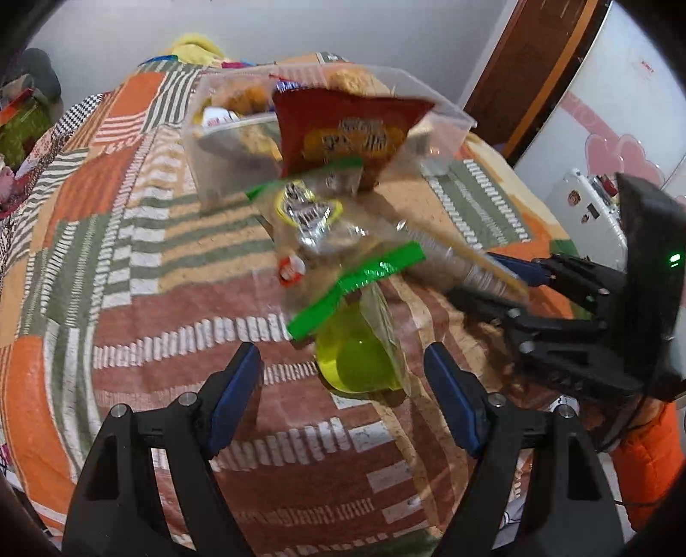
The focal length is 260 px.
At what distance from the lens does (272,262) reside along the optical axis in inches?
6.54

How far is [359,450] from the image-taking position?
4.17 inches

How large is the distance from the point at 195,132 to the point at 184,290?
104 mm

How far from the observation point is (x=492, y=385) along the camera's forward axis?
135 millimetres

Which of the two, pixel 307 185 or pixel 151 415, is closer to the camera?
pixel 151 415

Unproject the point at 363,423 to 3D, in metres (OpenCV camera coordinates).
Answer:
(0.010, 0.071, 0.115)

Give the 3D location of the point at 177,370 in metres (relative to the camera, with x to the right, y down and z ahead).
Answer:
(-0.094, 0.052, 0.121)

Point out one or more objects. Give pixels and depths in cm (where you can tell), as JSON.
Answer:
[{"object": "green-edged clear snack bag", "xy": [326, 240]}, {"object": "red chip bag", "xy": [343, 133], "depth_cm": 13.7}, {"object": "green jelly cup", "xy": [356, 360], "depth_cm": 12.1}, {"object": "patchwork blanket", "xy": [129, 266]}]

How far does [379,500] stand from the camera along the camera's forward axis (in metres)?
0.09

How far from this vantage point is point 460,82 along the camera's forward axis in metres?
1.59

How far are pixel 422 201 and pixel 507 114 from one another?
201.2 cm

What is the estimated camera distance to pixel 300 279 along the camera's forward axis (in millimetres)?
131

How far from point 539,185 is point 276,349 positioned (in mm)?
1350

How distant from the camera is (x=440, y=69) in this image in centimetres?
145.3

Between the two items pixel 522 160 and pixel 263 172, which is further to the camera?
pixel 522 160

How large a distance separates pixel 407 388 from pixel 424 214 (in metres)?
0.14

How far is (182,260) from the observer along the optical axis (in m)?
0.16

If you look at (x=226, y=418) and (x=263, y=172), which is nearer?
(x=226, y=418)
